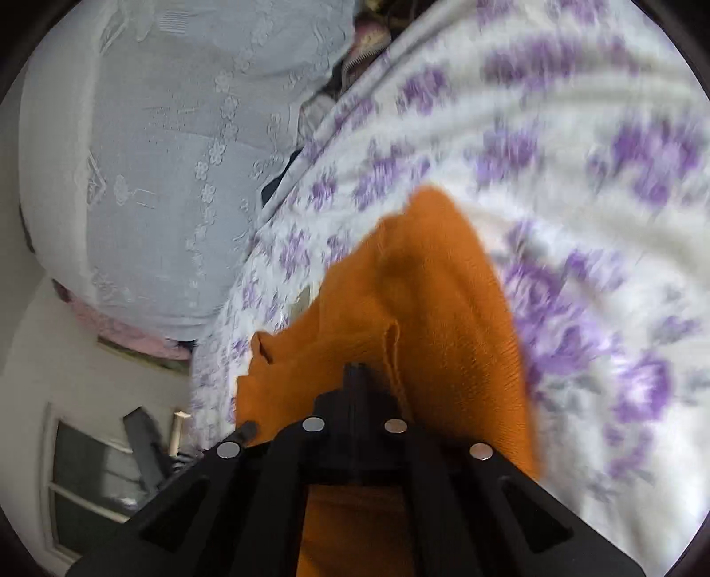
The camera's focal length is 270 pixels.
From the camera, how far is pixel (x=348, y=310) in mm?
145 millimetres
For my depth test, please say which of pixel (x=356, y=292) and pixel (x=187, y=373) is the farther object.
Pixel (x=187, y=373)
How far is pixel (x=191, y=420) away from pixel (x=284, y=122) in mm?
1038 millimetres
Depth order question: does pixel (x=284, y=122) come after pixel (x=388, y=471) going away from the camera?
Yes
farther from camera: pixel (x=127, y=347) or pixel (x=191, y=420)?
Pixel (x=127, y=347)
